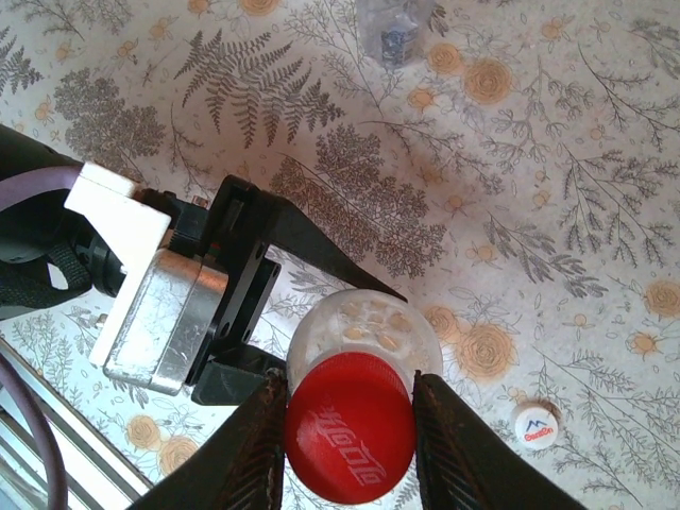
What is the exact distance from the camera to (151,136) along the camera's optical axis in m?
0.368

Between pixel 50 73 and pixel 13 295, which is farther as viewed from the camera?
pixel 50 73

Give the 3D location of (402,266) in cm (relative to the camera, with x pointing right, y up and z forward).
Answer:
(4.9, -0.6, 33.7)

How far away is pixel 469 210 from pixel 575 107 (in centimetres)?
12.0

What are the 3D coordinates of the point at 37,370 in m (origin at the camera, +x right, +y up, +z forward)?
(-0.270, -0.099, 0.364)

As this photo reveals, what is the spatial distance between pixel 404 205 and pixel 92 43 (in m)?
0.327

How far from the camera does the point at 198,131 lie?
36.4 cm

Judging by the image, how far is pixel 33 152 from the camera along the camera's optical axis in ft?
0.539

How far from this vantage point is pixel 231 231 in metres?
0.191

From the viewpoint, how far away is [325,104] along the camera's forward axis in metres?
0.354

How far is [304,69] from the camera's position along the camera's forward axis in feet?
1.174

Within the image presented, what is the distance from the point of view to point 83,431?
353 mm

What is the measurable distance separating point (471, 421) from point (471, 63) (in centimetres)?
34.6

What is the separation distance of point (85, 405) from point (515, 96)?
45.0 cm

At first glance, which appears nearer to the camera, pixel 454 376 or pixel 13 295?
pixel 13 295

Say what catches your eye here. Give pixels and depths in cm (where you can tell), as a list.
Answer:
- red-labelled bottle (367, 324)
- red cap (349, 414): 8.9 cm
- bluish bottle (393, 27): 28.8 cm
- small white cap (534, 426): 30.5 cm
- fern-print table (553, 191): 32.9 cm

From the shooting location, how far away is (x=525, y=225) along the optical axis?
32.9 cm

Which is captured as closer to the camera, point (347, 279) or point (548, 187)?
point (347, 279)
